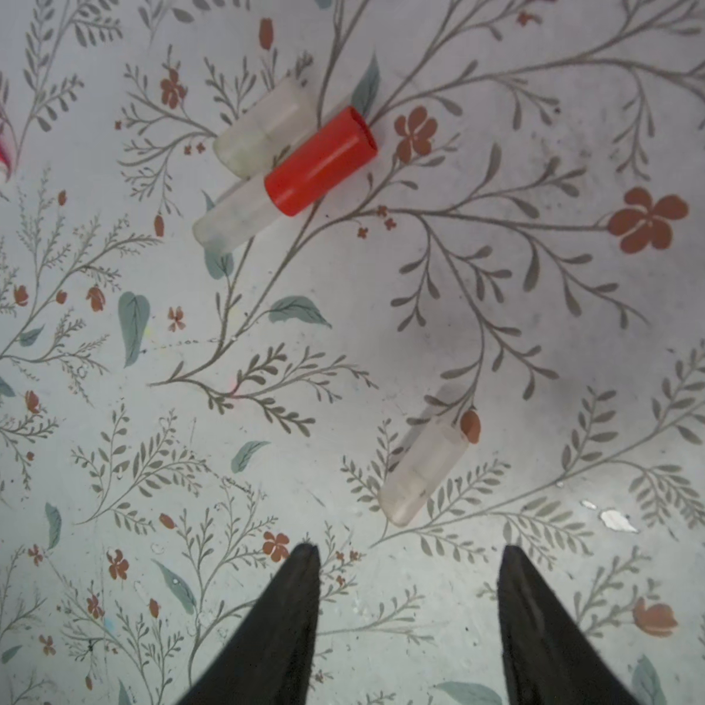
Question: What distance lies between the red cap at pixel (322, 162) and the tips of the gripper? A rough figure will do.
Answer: The fingertips are 11 cm from the red cap at pixel (322, 162).

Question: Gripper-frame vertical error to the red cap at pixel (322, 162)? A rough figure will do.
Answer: The gripper's vertical error to the red cap at pixel (322, 162), expressed in its own frame, is 8 cm up.

